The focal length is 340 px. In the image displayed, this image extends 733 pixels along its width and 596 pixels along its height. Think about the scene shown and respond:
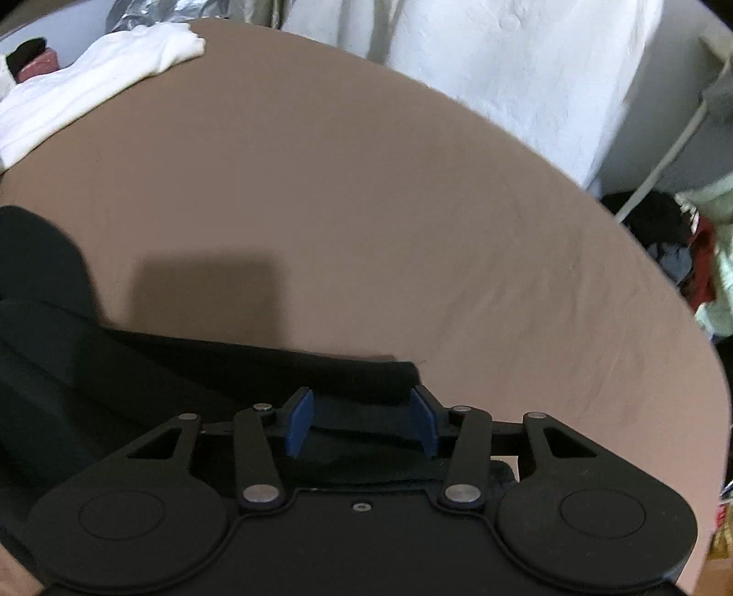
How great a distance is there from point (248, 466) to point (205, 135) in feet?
1.045

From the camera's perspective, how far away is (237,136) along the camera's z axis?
277mm

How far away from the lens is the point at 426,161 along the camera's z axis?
12.05 inches

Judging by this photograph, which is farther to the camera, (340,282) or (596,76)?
(596,76)

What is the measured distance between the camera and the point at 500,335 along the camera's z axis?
0.746 ft

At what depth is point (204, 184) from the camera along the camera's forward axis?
242 mm

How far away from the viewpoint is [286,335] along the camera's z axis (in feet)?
0.649

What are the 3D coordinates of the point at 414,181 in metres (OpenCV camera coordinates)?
(0.050, -0.125, 0.287)

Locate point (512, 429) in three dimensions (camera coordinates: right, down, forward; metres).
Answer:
(0.044, 0.031, 0.089)

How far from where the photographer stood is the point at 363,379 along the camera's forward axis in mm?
183

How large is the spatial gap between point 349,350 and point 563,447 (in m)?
0.141

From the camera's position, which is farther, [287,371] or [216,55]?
[216,55]

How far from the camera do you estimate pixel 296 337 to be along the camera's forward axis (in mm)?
199

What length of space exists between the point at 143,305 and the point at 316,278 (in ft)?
0.379

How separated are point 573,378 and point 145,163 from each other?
402 mm

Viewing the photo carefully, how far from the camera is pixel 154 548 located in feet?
0.126

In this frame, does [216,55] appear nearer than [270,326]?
No

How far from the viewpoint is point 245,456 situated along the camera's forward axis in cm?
7.1

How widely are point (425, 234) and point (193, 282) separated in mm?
173

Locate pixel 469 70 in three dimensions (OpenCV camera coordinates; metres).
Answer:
(0.204, -0.465, 0.487)
